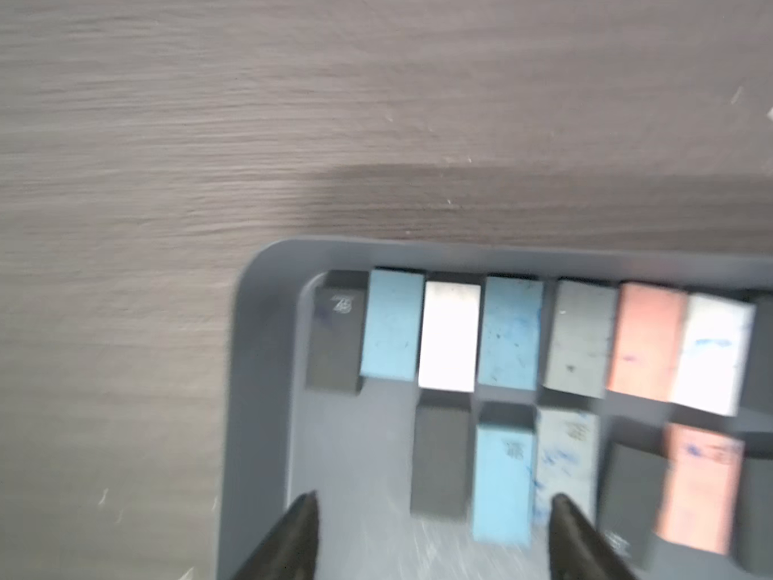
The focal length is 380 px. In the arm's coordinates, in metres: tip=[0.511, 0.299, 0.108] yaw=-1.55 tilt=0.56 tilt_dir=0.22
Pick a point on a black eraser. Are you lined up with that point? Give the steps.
Black eraser: at (438, 458)
Spot straight below the gripper: (464, 430)
Error right in the picture ≈ -0.011 m
Error up in the picture ≈ -0.012 m
Picture right, in the arm's axes = (cos(yaw), sin(yaw)) = (cos(-1.55), sin(-1.55)) = (0.021, -1.000)
Picture up, in the arm's axes = (-sin(yaw), cos(yaw)) = (1.000, 0.021)
Move = error right × picture right + error up × picture up = -0.011 × (0.021, -1.000) + (-0.012) × (1.000, 0.021) = (-0.012, 0.011) m
New position = tip + move = (0.511, 0.299) + (-0.012, 0.011) = (0.499, 0.310) m
Distance to move = √((-0.012)² + 0.011²) = 0.016 m
Lined up (within 0.02 m)? 0.016 < 0.02, so yes
